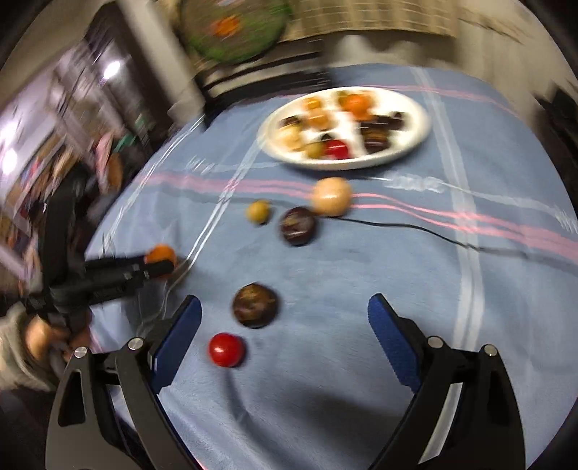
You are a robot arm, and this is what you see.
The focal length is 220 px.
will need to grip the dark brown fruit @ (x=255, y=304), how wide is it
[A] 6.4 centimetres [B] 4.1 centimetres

[B]

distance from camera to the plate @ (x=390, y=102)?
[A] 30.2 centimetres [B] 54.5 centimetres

[A]

